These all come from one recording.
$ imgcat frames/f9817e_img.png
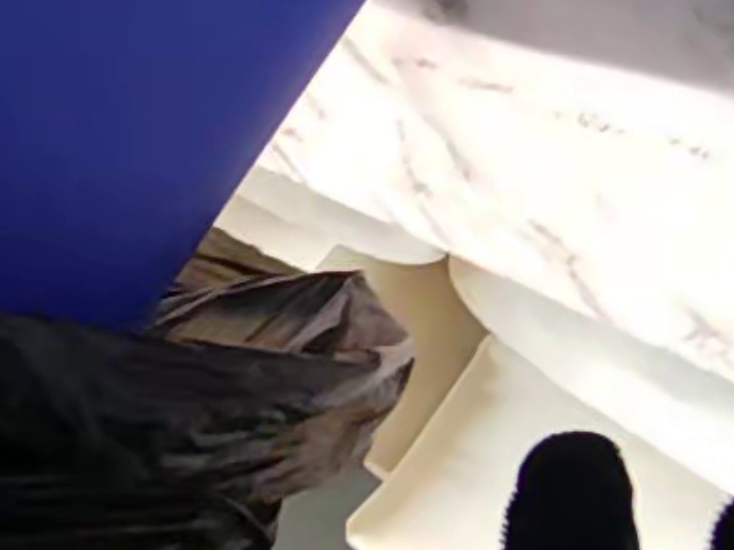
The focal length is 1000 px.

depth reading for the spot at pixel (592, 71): 30 centimeters.
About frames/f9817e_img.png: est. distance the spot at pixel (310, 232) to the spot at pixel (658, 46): 41 centimeters.
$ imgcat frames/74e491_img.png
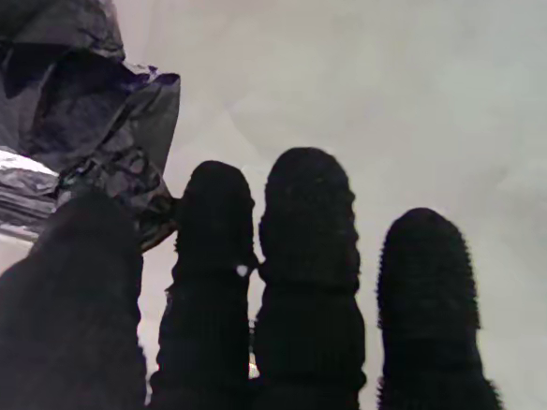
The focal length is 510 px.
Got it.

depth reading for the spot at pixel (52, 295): 7 centimeters.
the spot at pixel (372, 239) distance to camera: 53 centimeters.
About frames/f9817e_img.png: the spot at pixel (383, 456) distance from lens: 57 centimeters.
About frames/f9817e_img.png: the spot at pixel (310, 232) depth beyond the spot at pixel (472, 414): 9 centimeters.
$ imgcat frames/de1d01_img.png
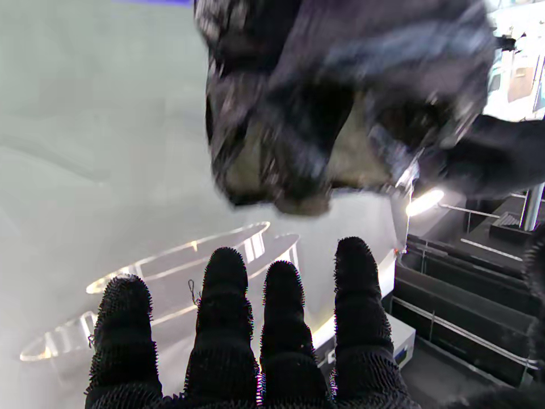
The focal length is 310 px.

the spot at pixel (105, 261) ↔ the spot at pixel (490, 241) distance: 433 centimeters.
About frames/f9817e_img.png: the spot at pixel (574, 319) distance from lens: 53 centimeters.
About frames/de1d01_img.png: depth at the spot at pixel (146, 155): 54 centimeters.
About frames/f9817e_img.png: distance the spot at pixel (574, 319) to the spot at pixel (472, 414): 8 centimeters.
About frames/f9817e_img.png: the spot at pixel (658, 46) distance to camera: 27 centimeters.
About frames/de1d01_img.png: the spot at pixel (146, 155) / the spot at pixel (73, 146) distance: 11 centimeters.
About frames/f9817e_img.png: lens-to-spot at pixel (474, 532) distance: 54 centimeters.
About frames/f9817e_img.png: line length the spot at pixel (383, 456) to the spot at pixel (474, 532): 7 centimeters.
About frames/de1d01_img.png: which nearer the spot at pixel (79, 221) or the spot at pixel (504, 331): The spot at pixel (79, 221).
